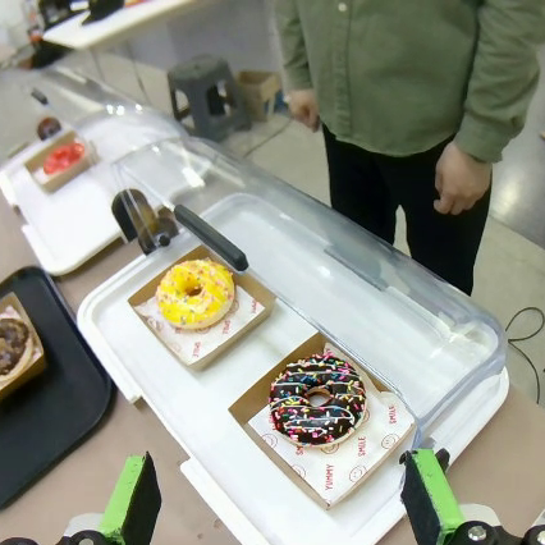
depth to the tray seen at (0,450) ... 18.3 inches
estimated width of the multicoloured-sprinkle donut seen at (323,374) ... 3.5 inches
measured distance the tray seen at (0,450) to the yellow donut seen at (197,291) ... 12.8 inches
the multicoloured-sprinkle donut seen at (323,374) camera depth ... 17.1 inches
